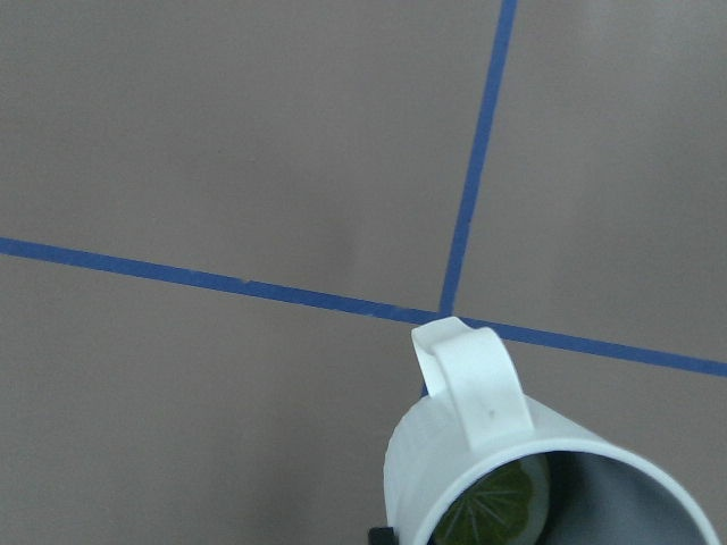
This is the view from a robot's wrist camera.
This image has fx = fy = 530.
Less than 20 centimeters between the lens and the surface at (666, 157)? No
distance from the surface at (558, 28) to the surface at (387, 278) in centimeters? Looks like 20.8 centimeters.
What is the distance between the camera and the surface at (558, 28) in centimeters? I'd estimate 36.2 centimeters.
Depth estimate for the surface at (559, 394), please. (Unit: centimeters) Roughly 38.2 centimeters from the viewpoint.
